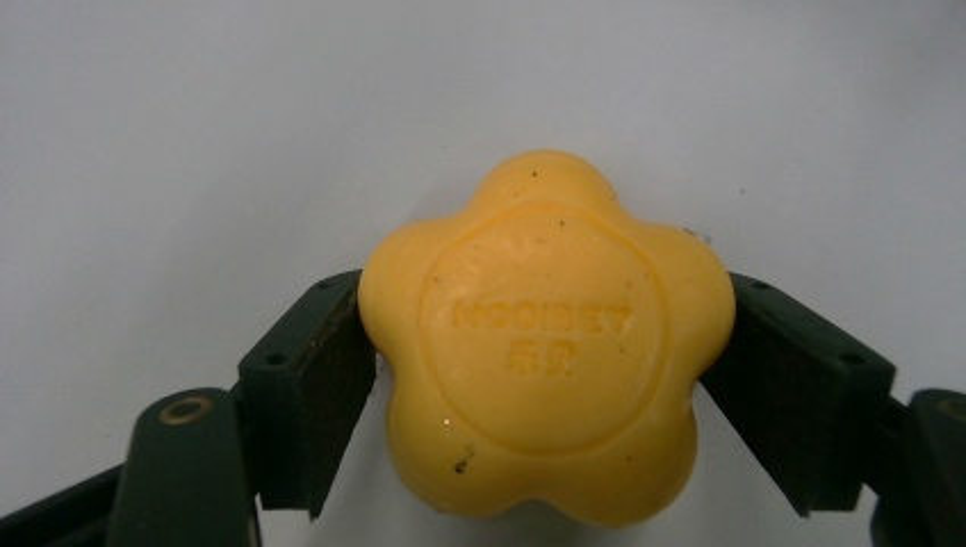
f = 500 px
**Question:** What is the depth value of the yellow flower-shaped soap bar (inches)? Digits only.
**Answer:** 2.6

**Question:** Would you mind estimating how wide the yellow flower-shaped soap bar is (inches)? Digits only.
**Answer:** 2.1

